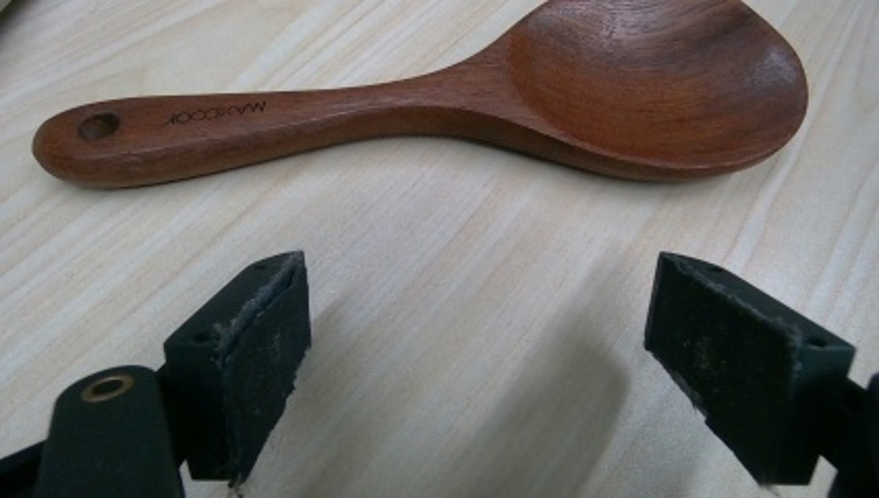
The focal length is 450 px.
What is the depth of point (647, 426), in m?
0.104
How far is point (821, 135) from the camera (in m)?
0.145
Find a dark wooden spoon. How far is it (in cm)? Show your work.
Position in the image: (436, 98)
Opposite edges: (155, 96), (806, 89)
Span in pixels = √((806 - 155)² + (96 - 89)²) = 651 px
True span ≈ 18.6 cm
Depth = focal length · true span / span in pixels = 450 · 18.6 / 651 = 12.9 cm
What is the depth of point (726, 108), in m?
0.135
